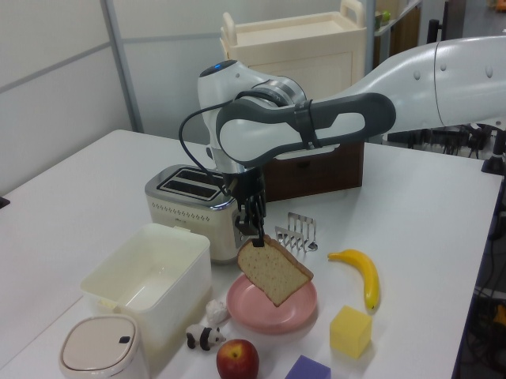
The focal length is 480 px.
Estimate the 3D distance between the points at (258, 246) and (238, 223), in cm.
9.8
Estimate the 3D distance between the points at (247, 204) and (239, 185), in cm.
4.1
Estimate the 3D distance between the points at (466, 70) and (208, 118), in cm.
39.6
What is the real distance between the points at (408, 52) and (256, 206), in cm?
38.5
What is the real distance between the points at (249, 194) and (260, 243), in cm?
12.3
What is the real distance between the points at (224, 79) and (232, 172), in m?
0.17
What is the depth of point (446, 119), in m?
0.61
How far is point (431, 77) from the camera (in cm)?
59.2
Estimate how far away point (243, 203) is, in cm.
86.7
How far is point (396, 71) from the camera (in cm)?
61.2
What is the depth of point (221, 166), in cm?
83.6
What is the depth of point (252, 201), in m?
0.89
